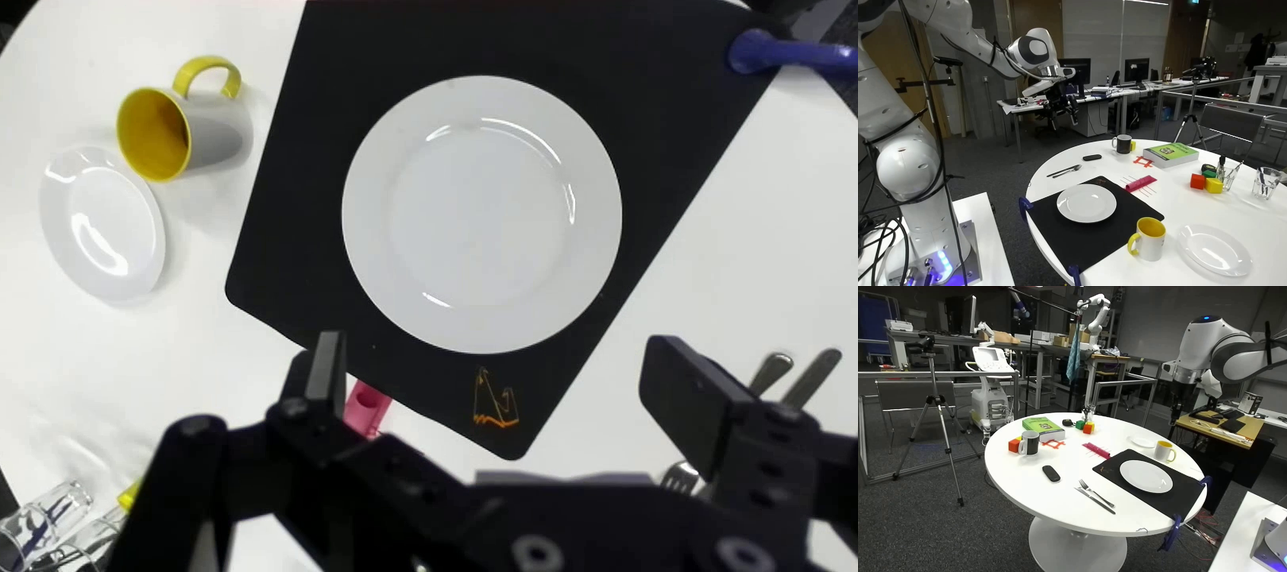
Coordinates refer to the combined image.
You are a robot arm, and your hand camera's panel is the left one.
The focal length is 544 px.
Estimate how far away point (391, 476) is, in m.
0.09
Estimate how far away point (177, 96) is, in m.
0.47
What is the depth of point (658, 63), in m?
0.41
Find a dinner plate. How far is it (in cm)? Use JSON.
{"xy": [481, 215], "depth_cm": 48.1}
